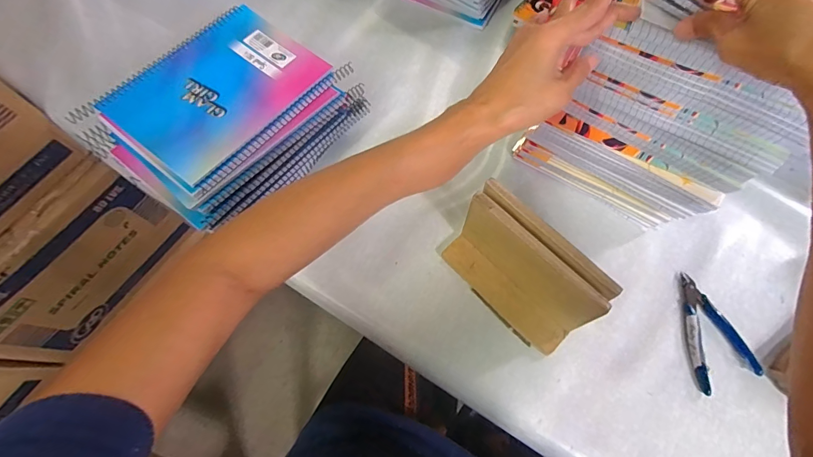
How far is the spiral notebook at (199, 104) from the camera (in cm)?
44.5
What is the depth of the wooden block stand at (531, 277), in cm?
41.4
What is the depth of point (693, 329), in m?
0.444
